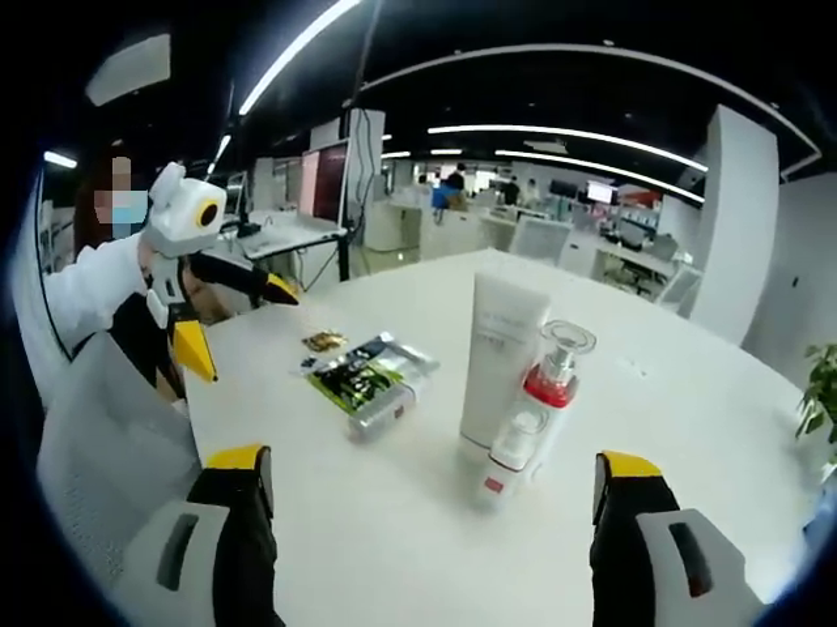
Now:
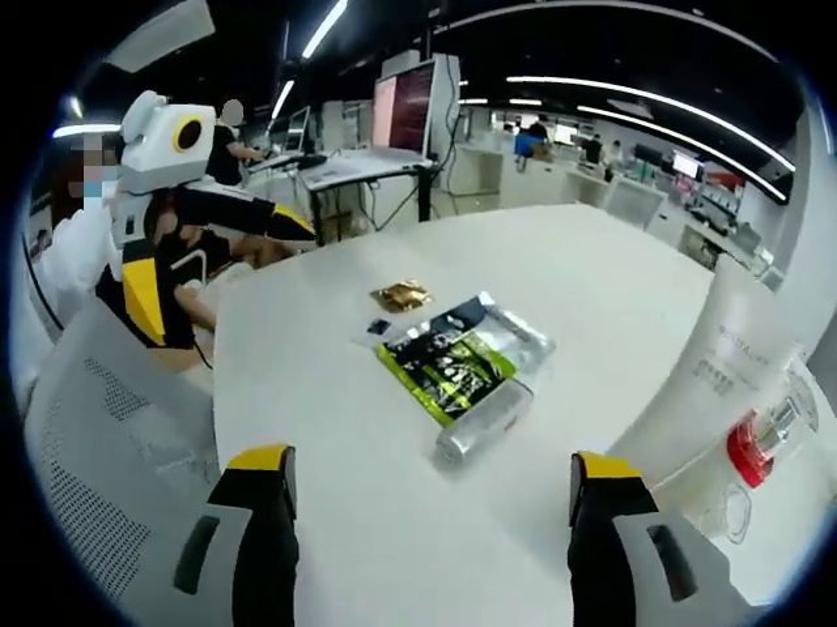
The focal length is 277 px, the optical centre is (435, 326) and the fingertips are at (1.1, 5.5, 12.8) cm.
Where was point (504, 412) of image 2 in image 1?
[391, 401]
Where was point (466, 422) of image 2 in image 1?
[366, 410]
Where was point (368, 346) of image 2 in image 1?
[301, 375]
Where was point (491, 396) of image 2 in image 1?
[382, 393]
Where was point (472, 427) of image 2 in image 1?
[370, 413]
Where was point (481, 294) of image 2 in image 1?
[383, 334]
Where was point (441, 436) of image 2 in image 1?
[350, 419]
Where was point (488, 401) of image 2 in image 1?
[381, 396]
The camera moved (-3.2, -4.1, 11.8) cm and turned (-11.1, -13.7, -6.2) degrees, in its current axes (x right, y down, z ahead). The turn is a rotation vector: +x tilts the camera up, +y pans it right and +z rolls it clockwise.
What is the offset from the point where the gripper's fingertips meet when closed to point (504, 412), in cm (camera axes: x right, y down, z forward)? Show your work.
In image 1: (391, 401)
Lens distortion: small
Without the rotation = (391, 401) rotated by (11.1, 13.7, 6.2) degrees = (453, 344)
Shift in y = 344 − 412 = -68 px
Pixels from centre = 344 − 326 = 18 px
Depth = (focal length × move down − pixels from centre × move ahead) / shift = (277 × (-4.1) − 18 × 11.8) / (-68) = (-1135.7 − 212.4) / (-68) = -1348.1 / (-68) = 19.8 cm
Right of the camera ≈ 5.3 cm
Down from the camera ≈ 6.6 cm
From the fingertips = (right, down, depth) − fingertips = (5.3, 6.6, 19.8) − (1.1, 5.5, 12.8) = (4.2, 1.1, 7.0) cm
If I closed now, would that point be between the fingertips? no
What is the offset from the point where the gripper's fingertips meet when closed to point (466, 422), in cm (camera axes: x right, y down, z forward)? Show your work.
In image 1: (366, 410)
Lens distortion: small
Without the rotation = (366, 410) rotated by (11.1, 13.7, 6.2) degrees = (430, 348)
Shift in y = 348 − 422 = -74 px
Pixels from centre = 348 − 326 = 22 px
Depth = (focal length × move down − pixels from centre × move ahead) / shift = (277 × (-4.1) − 22 × 11.8) / (-74) = (-1135.7 − 259.6) / (-74) = -1395.3 / (-74) = 18.9 cm
Right of the camera ≈ 2.2 cm
Down from the camera ≈ 6.9 cm
From the fingertips = (right, down, depth) − fingertips = (2.2, 6.9, 18.9) − (1.1, 5.5, 12.8) = (1.1, 1.4, 6.1) cm
If I closed now, would that point be between the fingertips? no
